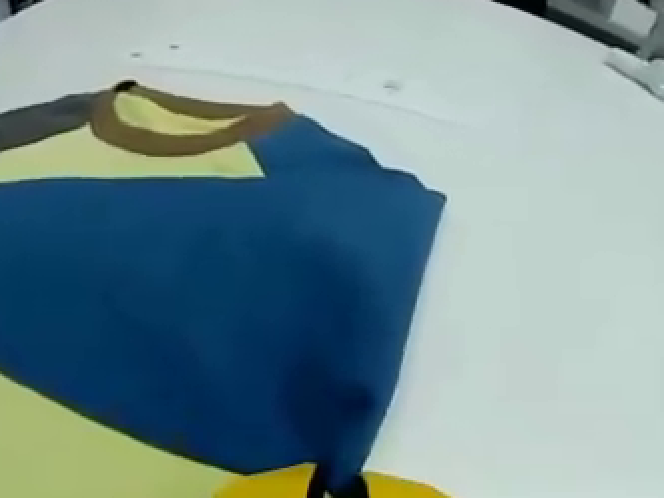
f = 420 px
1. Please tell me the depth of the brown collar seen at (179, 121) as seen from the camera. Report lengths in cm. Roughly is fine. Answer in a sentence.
Looking through the camera, the brown collar seen at (179, 121) is about 24 cm away.
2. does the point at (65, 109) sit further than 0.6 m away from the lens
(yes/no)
No
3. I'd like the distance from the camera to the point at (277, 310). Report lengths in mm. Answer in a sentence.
The point at (277, 310) has a depth from the camera of 147 mm.
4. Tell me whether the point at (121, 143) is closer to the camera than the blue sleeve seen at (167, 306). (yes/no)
No
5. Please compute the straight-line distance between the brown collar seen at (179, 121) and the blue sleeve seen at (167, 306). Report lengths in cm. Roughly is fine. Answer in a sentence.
The 3D distance between the brown collar seen at (179, 121) and the blue sleeve seen at (167, 306) comes to 14 cm.
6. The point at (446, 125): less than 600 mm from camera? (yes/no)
Yes
